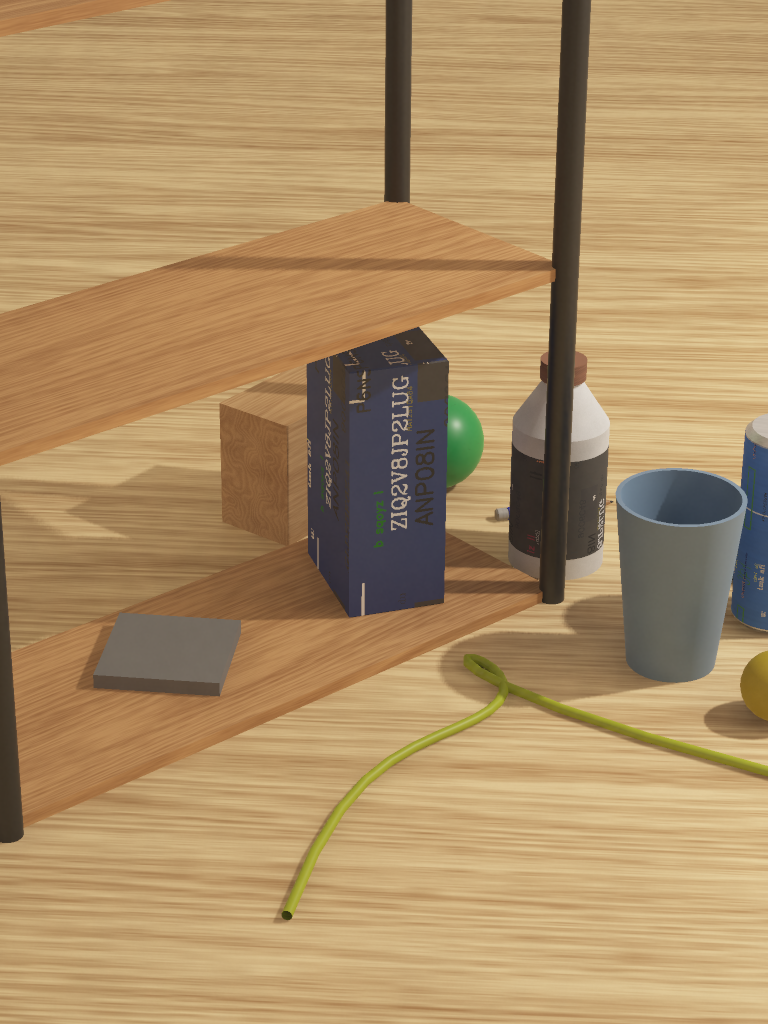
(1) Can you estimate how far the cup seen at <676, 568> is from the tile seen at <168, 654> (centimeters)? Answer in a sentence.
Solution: From the tile seen at <168, 654> to the cup seen at <676, 568> it is 31cm.
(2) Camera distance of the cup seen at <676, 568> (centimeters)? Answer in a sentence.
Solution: The cup seen at <676, 568> sits 148cm from the camera.
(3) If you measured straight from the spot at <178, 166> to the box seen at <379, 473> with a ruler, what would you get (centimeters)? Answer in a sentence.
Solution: Taking depth into account, the spot at <178, 166> and the box seen at <379, 473> are 90cm apart.
